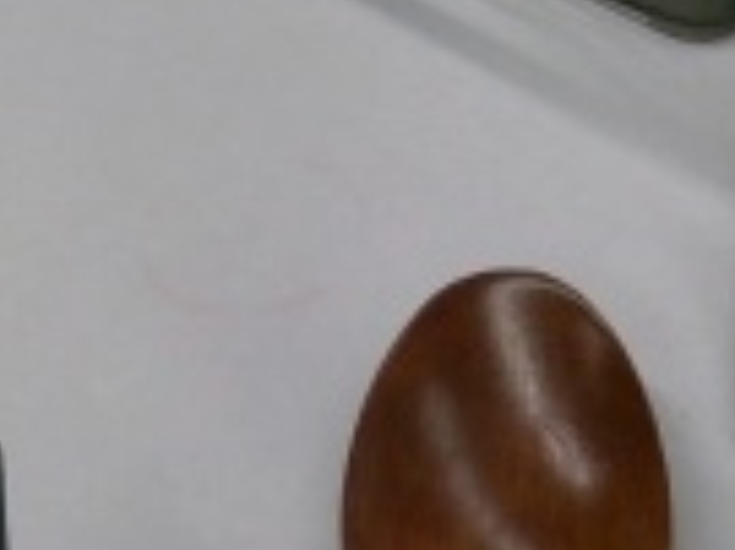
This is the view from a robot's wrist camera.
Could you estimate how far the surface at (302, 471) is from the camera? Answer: ~16.5 cm
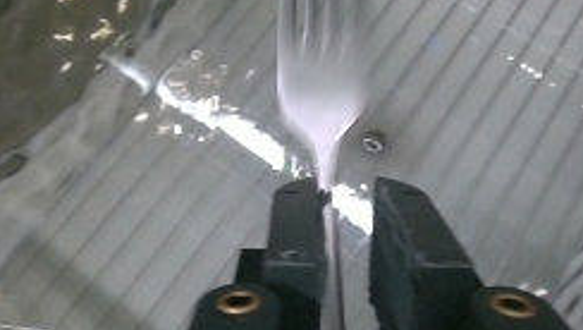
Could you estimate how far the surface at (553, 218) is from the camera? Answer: ~16.8 cm
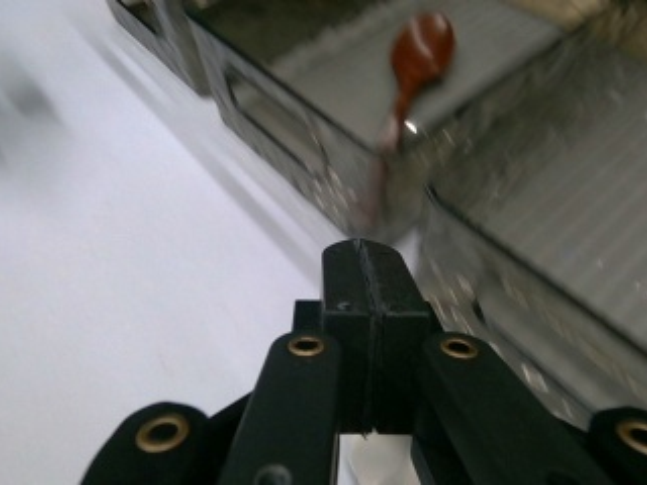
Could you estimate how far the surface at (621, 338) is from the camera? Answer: ~12.0 cm
